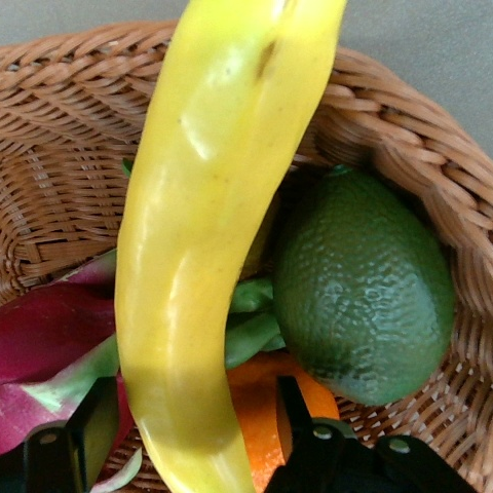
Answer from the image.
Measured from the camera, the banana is 10.4 cm away.
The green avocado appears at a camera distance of 12.5 cm.
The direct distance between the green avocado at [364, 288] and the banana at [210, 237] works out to 5.4 cm.
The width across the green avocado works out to 7.0 cm.
